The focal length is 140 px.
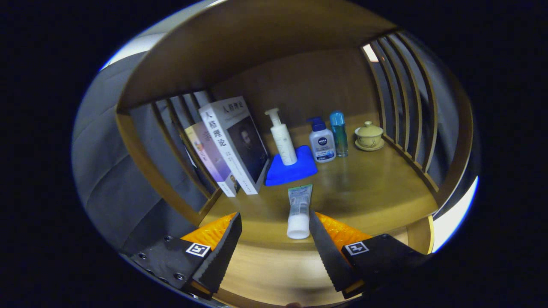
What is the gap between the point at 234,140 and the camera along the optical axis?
0.953 feet

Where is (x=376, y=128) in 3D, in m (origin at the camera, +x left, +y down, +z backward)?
(-0.281, -0.100, -0.315)

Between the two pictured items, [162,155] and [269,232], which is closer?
[269,232]

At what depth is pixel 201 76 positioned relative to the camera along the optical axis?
0.254 m

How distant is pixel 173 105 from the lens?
0.874 ft

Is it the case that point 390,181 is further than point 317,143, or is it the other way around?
point 317,143

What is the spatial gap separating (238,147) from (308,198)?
0.192 meters

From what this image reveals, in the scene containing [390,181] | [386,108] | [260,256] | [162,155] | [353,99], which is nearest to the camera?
[260,256]

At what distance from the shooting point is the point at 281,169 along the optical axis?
1.219ft

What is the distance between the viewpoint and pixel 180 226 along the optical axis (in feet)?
2.087

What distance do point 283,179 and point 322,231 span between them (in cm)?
25.5

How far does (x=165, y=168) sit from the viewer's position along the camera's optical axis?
2.059ft

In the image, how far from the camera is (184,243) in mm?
60

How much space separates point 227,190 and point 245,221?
0.372 ft

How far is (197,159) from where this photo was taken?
0.332m

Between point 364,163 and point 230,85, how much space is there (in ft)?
1.588

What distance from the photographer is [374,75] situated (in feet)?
0.805

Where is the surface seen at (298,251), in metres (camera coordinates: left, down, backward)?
(-0.035, 0.173, -0.182)

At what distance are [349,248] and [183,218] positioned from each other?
38.00 inches

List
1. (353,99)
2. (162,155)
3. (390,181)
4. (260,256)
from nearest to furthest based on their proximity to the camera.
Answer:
(260,256) < (390,181) < (353,99) < (162,155)

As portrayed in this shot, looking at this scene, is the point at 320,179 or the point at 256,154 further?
the point at 256,154

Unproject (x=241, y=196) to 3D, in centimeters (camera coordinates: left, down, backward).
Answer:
(9.5, 11.2, -35.6)

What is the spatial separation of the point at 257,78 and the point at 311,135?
0.262 metres
